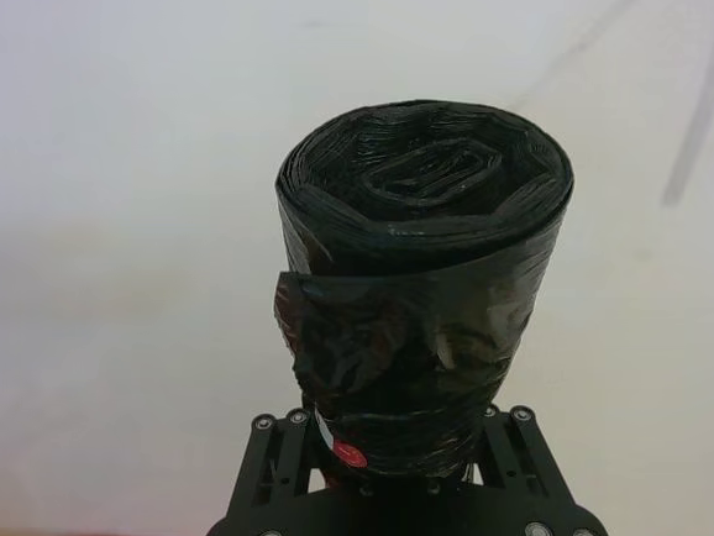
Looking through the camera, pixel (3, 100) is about 24.7 centimeters away.
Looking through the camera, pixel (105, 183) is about 25.5 centimeters away.
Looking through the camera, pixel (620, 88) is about 20.0 centimeters away.
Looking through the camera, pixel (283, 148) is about 23.4 centimeters away.
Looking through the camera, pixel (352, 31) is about 20.6 centimeters away.
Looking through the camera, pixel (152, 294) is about 27.6 centimeters away.
